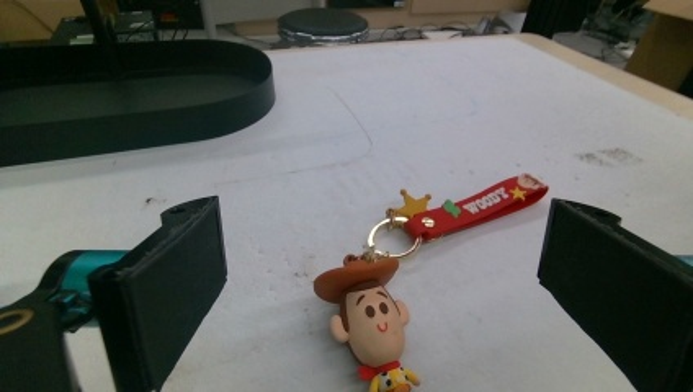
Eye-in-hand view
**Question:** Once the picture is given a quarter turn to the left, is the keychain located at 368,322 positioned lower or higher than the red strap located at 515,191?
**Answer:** lower

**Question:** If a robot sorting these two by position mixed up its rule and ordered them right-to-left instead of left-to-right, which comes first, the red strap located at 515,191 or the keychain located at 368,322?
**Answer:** the red strap

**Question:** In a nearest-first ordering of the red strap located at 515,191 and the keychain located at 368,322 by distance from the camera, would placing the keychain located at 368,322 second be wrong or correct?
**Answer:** wrong

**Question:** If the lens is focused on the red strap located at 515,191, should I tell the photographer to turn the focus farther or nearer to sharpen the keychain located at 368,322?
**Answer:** nearer

